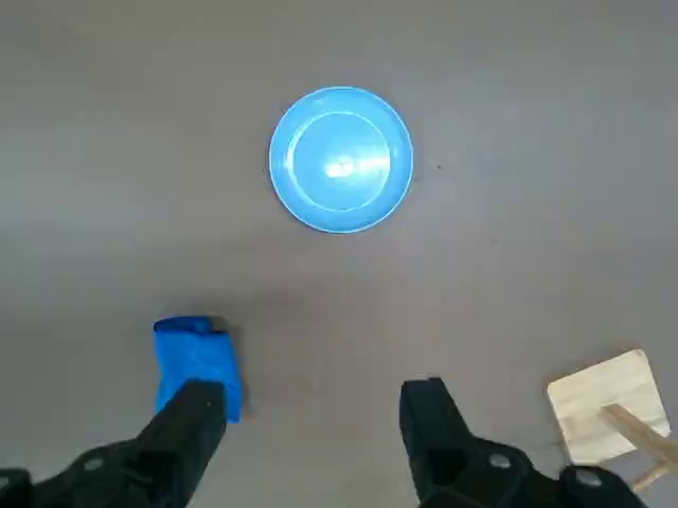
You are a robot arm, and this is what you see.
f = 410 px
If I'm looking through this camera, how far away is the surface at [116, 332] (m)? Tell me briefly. Somewhere near 0.617 m.
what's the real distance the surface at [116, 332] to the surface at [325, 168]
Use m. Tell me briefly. Straight line: 0.401 m.
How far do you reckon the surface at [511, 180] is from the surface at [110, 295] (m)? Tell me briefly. Estimated: 0.614 m.
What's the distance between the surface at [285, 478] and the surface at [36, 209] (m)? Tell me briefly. Estimated: 0.558 m.
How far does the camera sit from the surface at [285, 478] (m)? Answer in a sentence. I'd say 0.658 m.
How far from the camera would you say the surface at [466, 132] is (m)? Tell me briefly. About 0.580 m.
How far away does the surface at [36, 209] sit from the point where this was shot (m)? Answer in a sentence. The surface at [36, 209] sits about 0.588 m away.
